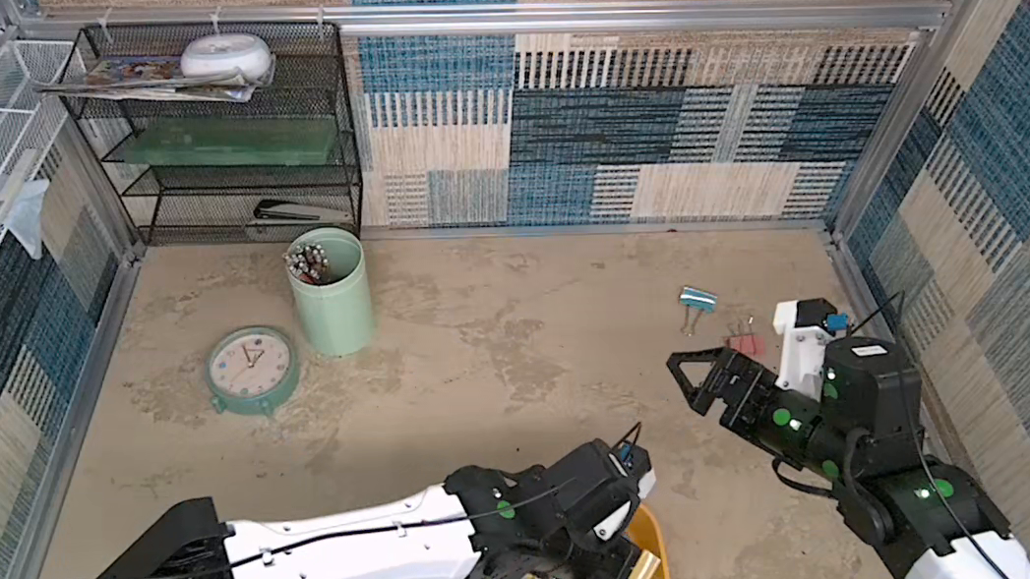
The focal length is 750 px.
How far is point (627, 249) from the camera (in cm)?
121.0
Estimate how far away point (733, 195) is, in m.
1.233
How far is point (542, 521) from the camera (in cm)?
60.3
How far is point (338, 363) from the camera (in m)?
1.069
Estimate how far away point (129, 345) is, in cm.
109.5
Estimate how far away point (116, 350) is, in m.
1.090
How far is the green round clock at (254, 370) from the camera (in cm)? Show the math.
Physical span ≈ 13.0 cm
Endpoints: (254, 325), (254, 414)
Apparent span = 414 - 325 = 89 px
Distance from the camera = focal length * physical span / apparent span = 750 * 13.0 / 89 = 109.6 cm
